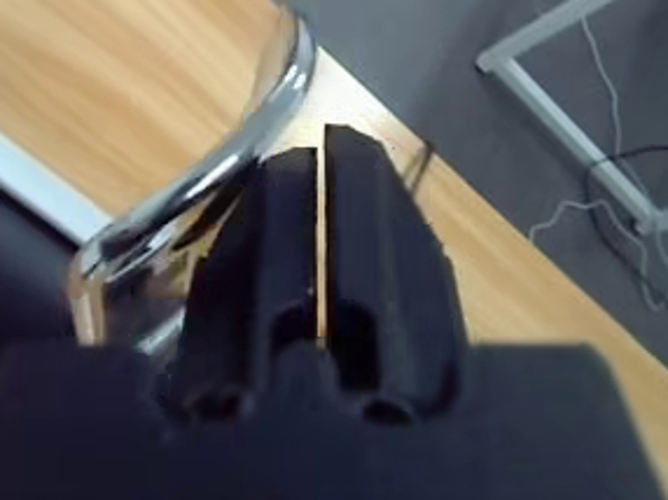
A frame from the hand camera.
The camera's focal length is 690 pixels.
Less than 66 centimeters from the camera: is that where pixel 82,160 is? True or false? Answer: true
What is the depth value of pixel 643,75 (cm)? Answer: Maybe 236.7 centimeters.
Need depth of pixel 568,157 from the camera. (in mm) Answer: 1993 millimeters or so.
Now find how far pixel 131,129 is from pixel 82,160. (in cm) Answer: Somewhere around 4.1 centimeters.
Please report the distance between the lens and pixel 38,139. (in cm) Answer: I'd say 41.5 centimeters.
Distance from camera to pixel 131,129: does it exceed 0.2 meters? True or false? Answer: true
